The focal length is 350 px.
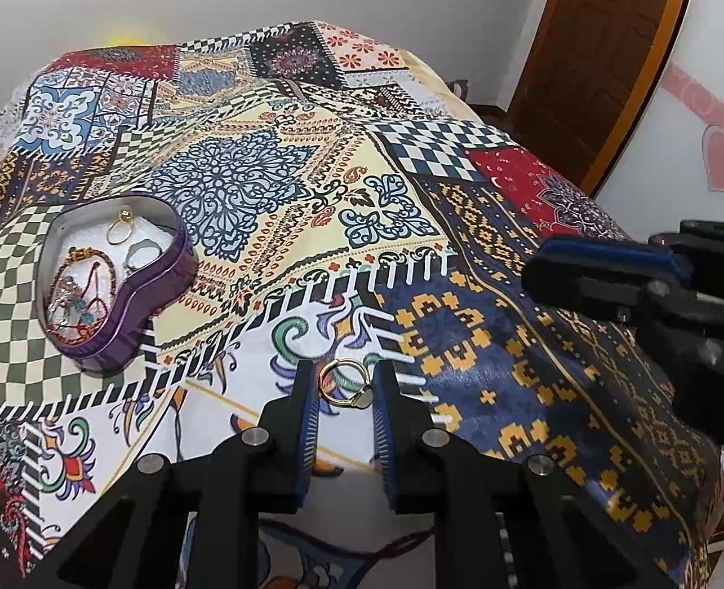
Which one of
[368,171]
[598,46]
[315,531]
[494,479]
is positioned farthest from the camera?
[598,46]

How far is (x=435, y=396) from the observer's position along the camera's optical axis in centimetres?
12.8

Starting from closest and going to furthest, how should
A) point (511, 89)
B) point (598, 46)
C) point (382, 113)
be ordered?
point (382, 113) → point (598, 46) → point (511, 89)

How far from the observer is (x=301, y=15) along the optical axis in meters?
1.025

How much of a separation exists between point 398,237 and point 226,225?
4.20 inches

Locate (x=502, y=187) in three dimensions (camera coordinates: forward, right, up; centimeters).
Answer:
(26.0, 11.7, 8.8)

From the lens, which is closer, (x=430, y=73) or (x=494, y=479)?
(x=494, y=479)

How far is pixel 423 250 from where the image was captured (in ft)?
0.573

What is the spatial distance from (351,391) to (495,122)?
2.266m

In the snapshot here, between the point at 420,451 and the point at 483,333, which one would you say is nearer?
the point at 420,451

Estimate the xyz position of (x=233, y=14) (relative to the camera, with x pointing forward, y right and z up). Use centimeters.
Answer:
(90.0, -46.3, 103.1)

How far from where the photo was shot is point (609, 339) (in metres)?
0.158

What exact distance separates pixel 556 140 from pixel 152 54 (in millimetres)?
1901

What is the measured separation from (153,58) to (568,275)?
719mm

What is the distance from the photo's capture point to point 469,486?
2.53 inches

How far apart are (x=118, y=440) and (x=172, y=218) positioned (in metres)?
0.121

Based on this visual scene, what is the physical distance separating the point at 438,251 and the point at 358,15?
58.70 inches

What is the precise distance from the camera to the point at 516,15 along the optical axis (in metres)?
1.346

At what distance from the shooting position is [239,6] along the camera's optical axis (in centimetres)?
88.3

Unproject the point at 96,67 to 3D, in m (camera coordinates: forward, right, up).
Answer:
(0.334, -0.416, 0.356)

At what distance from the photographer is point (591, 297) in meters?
0.086

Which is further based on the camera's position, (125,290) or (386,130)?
(386,130)

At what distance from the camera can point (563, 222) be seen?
9.52 inches
